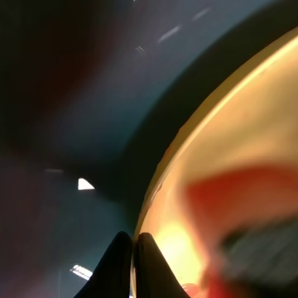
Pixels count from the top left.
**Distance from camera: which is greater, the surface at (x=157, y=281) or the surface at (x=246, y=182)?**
Farther: the surface at (x=246, y=182)

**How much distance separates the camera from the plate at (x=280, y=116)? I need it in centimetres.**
Maybe 10.5 cm.

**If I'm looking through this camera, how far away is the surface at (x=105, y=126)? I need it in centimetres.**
Depth: 9.0 cm.

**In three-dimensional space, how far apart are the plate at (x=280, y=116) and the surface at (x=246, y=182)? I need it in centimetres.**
Estimated: 3.0 cm.

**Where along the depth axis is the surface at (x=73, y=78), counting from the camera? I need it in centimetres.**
Maybe 7.9 cm.

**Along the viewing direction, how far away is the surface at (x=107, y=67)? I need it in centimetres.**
It's about 8.0 cm away.

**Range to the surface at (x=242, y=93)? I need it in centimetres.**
9.6 cm.

